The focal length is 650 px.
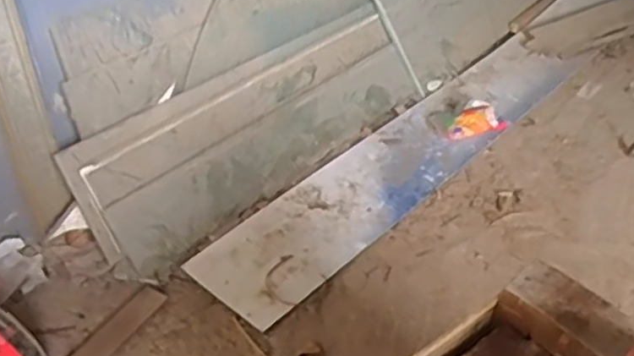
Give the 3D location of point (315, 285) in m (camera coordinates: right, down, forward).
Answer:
(-0.002, 0.191, 1.151)

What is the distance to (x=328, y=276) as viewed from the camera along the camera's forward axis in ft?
3.845

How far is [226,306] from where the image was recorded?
1.127m

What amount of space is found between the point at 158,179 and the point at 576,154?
3.049 ft

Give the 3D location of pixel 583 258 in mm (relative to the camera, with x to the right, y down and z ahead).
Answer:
(501, 151, 1213)

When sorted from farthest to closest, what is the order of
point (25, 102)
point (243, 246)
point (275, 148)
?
point (275, 148) > point (243, 246) > point (25, 102)

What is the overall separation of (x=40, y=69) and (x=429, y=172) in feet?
2.595

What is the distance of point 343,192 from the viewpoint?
1.347 meters

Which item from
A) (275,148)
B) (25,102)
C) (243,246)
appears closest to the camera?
(25,102)

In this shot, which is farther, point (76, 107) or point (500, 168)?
point (500, 168)

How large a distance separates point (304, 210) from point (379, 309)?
0.273 meters

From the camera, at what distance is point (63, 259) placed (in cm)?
119.8

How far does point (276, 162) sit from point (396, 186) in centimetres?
25.5

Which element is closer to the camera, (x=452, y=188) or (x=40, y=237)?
(x=40, y=237)

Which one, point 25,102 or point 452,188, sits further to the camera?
point 452,188

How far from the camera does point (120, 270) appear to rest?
3.881ft

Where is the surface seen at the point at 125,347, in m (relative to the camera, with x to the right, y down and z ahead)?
(-0.311, 0.275, 1.051)

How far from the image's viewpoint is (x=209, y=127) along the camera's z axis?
4.148 feet

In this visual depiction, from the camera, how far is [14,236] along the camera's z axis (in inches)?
45.23

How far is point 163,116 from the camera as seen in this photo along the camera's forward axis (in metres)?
1.209

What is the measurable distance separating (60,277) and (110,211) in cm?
15.7

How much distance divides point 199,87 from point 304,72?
0.262m

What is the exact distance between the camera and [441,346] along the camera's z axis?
54.5 centimetres
